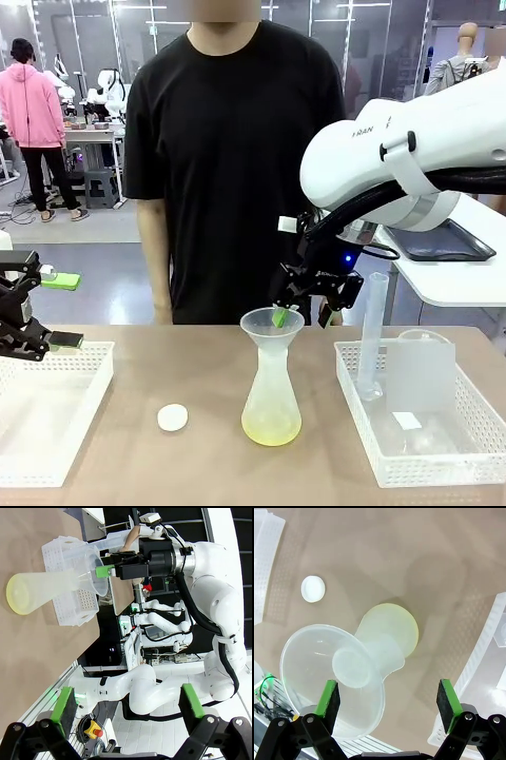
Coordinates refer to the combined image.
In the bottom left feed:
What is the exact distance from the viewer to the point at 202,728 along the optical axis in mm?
90

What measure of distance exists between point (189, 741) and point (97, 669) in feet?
6.58

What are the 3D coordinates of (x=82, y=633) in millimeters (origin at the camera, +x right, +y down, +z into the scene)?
(-177, -1, 756)

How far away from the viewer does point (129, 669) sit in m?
1.96

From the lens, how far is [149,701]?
0.66 m

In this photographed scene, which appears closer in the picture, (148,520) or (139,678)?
(148,520)

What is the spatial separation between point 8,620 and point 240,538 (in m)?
4.96

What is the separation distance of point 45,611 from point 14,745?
50.3 centimetres

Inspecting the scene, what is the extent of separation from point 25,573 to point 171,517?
186.01 inches

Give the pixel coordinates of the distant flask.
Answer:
(40, 591)

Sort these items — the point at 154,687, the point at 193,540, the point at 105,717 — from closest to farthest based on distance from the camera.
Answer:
the point at 154,687
the point at 105,717
the point at 193,540

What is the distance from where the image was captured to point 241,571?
12.559ft

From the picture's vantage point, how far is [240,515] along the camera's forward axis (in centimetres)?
342.9

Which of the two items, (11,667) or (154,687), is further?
(154,687)

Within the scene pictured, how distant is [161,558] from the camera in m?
0.38

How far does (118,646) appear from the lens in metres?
2.79

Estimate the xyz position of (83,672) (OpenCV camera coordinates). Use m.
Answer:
(-0.229, 0.205, 0.984)

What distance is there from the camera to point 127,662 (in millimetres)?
1913
